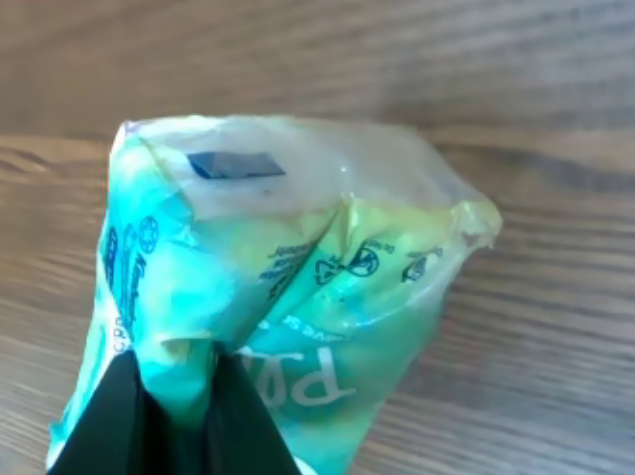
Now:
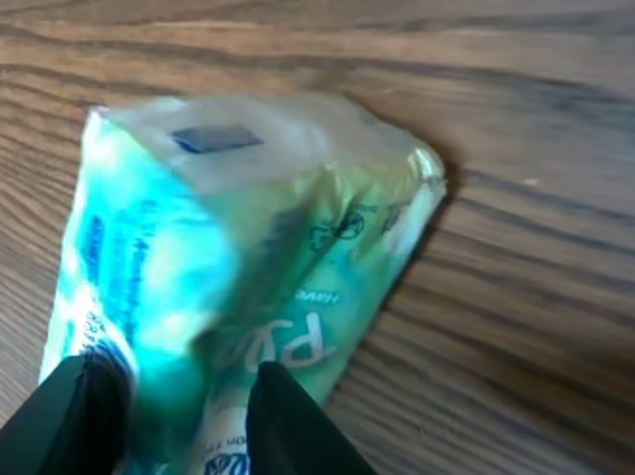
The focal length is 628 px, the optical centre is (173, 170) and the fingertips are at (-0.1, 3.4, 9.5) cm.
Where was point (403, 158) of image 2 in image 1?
[446, 209]
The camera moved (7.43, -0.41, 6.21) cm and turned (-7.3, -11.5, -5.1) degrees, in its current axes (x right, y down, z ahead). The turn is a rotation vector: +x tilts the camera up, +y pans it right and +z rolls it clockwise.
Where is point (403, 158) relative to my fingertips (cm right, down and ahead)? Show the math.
Same point in image 1: (446, 209)
Lens distortion: small
Corrected for the turn = (446, 209) rotated by (7.3, 11.5, 5.1) degrees = (610, 162)
Disparity in x = 610 - 403 = 207 px
Pixels from centre = 610 - 173 = 437 px
Depth = (focal length * move right - pixels from centre * move ahead) / disparity = (628 * 7.43 - 437 * 6.21) / 207 = (4666.04 - 2713.77) / 207 = 1952.27 / 207 = 9.4 cm
Right of the camera = (x - centre x) * depth / focal length = (403 - 173) * 9.4 / 628 = 3.4 cm
Down from the camera = (y - centre y) * depth / focal length = (158 - 170) * 9.4 / 628 = -0.2 cm
Offset = (right, down, depth) - fingertips = (3.4, -0.2, 9.4) - (-0.1, 3.4, 9.5) = (3.5, -3.6, -0.1) cm
Would closing now pinch that exact spot? no
